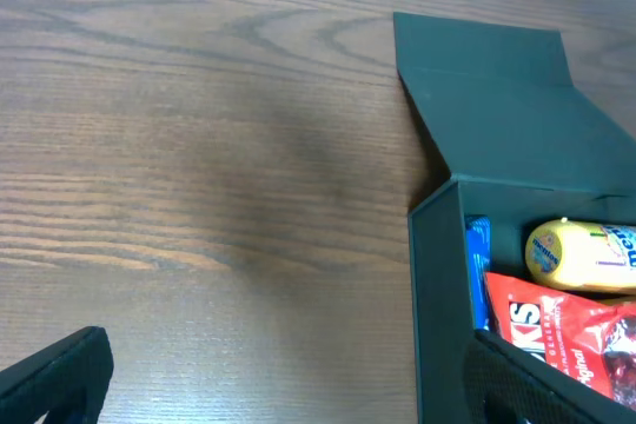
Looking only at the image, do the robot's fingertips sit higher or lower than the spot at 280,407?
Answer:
higher
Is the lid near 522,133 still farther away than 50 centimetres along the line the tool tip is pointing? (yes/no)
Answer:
no
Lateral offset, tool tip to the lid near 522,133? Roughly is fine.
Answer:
right by 0.21 metres
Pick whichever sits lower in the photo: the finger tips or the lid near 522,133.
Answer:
the finger tips
